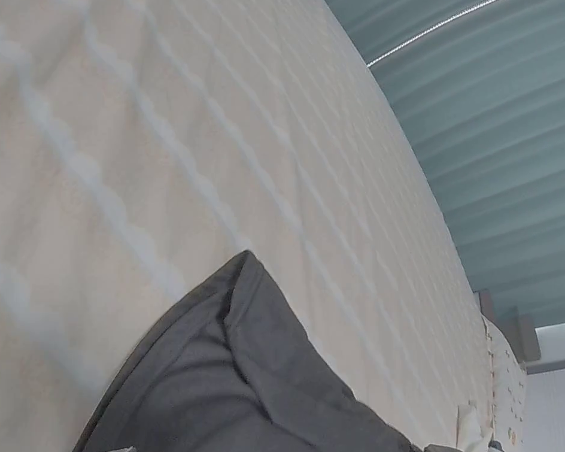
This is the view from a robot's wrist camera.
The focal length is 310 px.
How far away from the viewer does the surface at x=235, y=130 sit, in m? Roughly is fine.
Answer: Approximately 0.3 m.
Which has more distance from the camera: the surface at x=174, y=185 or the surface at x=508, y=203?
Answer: Looks like the surface at x=508, y=203.
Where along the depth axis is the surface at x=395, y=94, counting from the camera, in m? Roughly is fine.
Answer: Depth: 1.3 m.
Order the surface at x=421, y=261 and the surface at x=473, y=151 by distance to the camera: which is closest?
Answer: Looks like the surface at x=421, y=261.
